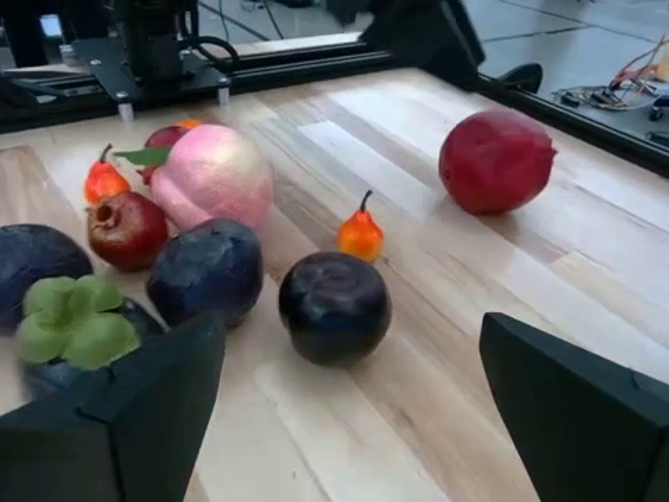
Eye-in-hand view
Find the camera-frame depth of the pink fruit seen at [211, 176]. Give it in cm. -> 27.0 centimetres
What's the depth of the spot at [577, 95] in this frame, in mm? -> 3198 millimetres
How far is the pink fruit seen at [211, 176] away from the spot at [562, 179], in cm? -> 32.8 centimetres
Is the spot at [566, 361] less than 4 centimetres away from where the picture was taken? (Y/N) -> N
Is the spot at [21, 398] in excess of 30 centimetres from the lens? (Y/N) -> N
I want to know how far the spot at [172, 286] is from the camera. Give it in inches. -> 8.5 inches
